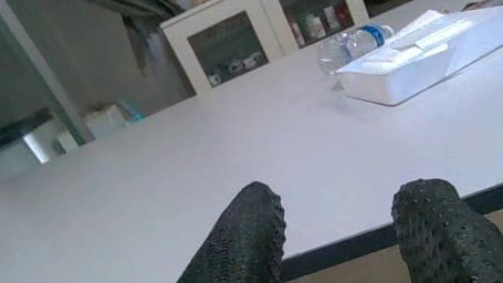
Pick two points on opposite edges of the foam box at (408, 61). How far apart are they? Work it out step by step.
Real size ~ 17.3 cm
Edges: (348, 96), (502, 7)
Size in the image = sqrt((502 - 348)**2 + (96 - 7)**2) = 178 px
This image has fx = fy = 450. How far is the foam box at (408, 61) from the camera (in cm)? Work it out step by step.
Distance = focal length * real size / size in the image = 450 * 17.3 / 178 = 43.7 cm
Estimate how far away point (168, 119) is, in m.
0.81
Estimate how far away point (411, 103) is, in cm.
40.6
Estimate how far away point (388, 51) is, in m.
0.46
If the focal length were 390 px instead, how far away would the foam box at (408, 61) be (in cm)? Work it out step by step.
Distance = focal length * real size / size in the image = 390 * 17.3 / 178 = 37.9 cm
